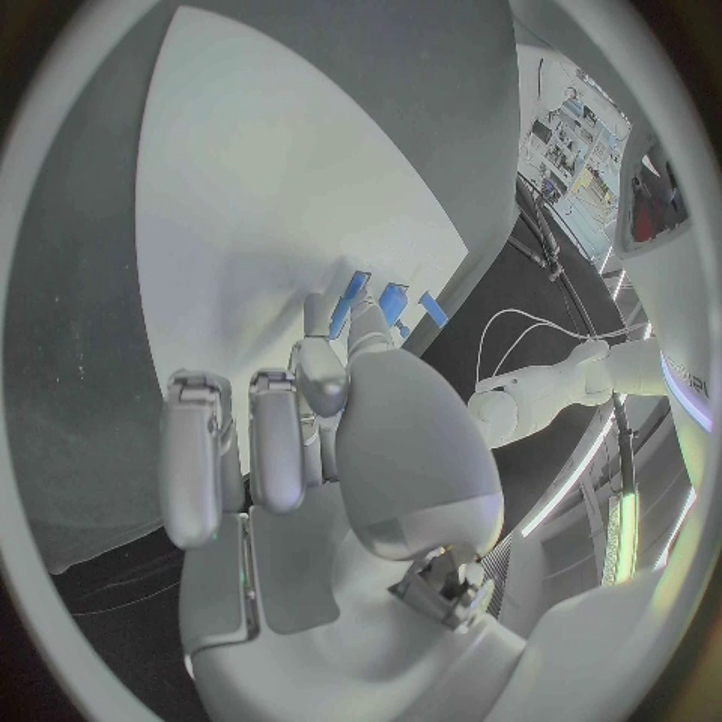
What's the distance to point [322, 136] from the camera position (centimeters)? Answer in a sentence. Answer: Point [322, 136] sits about 6.6 cm away.
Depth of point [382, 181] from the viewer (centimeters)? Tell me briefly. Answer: 10.3 cm.
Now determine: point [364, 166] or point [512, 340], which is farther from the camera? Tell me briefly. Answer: Point [512, 340], by depth.
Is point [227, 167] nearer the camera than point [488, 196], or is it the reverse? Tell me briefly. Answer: Point [227, 167], it seems.
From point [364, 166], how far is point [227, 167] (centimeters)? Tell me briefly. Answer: Looks like 6.9 cm.
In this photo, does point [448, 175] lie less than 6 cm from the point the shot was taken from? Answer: No
